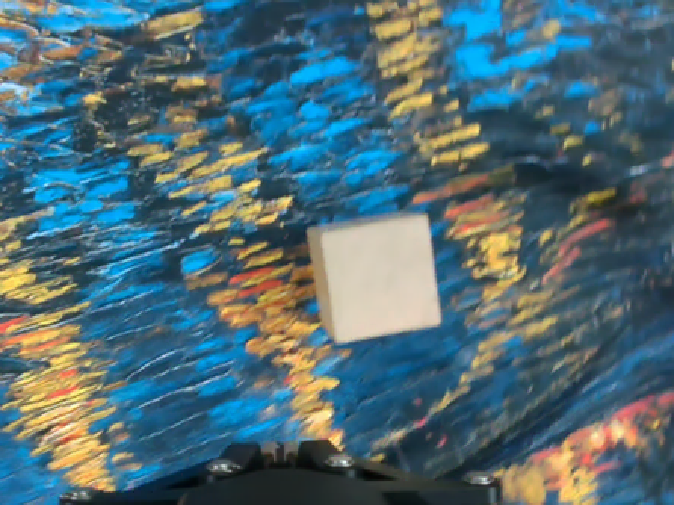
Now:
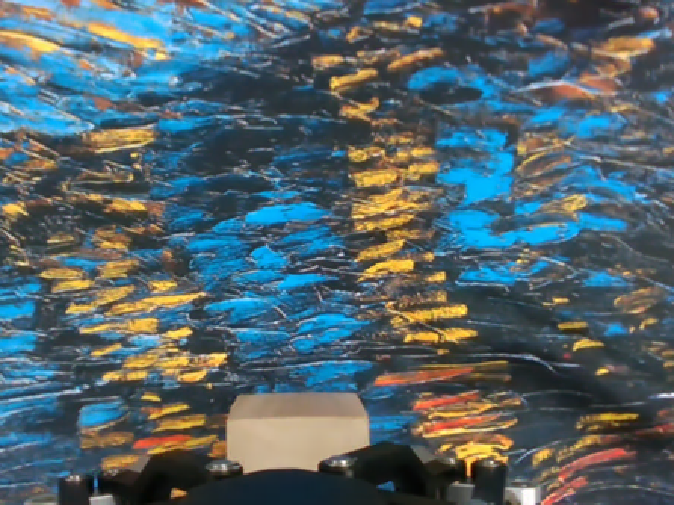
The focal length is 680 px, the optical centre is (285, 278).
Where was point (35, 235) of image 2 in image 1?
[116, 119]
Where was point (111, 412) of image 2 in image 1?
[206, 258]
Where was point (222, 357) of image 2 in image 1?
[289, 200]
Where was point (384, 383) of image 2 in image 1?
[420, 200]
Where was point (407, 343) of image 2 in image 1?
[434, 165]
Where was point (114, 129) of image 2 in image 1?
[167, 15]
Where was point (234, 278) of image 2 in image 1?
[289, 133]
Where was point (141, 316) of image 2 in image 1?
[217, 176]
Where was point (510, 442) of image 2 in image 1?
[520, 229]
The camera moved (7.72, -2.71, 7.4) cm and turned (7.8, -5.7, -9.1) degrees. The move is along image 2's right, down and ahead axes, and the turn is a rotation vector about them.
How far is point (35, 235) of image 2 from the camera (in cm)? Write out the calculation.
In image 1: (116, 119)
Lens distortion: small
Without the rotation = (116, 119) rotated by (-7.8, 5.7, 9.1) degrees = (208, 198)
Shift in x = 208 - 35 = 173 px
Pixels from centre = 208 - 285 = -77 px
Depth = (focal length * move right - pixels from centre * move ahead) / shift = (680 * 7.72 - (-77) * 7.4) / 173 = (5249.6 - (-569.8)) / 173 = 5819.4 / 173 = 33.6 cm
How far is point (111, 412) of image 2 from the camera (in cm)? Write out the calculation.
In image 1: (206, 258)
Lens distortion: small
Without the rotation = (206, 258) rotated by (-7.8, 5.7, 9.1) degrees = (270, 343)
Shift in x = 270 - 111 = 159 px
Pixels from centre = 270 - 285 = -15 px
Depth = (focal length * move right - pixels from centre * move ahead) / shift = (680 * 7.72 - (-15) * 7.4) / 159 = (5249.6 - (-111)) / 159 = 5360.6 / 159 = 33.7 cm
